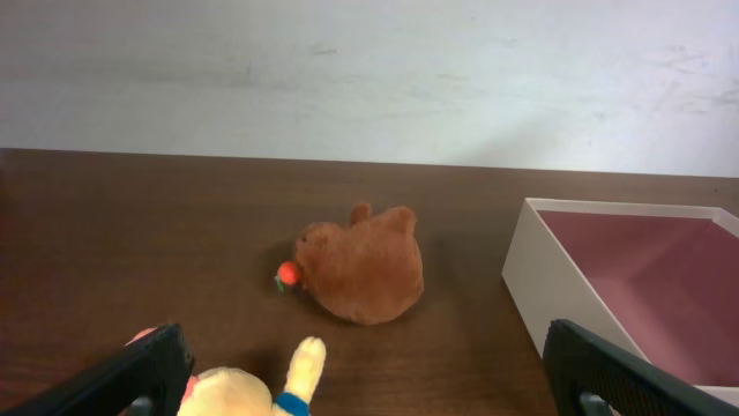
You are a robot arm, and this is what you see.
Q1. If a marble started at the yellow plush toy at (229,393) and rolled straight toward the left edge of the photo, would it cross the photo's centre line?
A1. No

Q2. If the gripper shifted slightly left, as seen from its camera, would its distance to the yellow plush toy at (229,393) become smaller or larger?
A2. Smaller

Q3. A gripper starting at the camera moves straight at a fixed speed. Which of the yellow plush toy at (229,393) or the brown plush toy at (358,266) takes more time to reach?
A3. The brown plush toy

